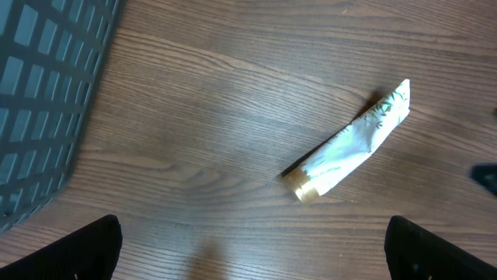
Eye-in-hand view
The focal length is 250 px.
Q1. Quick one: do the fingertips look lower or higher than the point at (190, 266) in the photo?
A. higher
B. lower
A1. A

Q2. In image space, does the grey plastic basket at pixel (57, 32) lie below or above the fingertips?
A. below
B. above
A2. B

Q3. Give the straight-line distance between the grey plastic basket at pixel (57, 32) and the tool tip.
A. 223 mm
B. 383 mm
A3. A

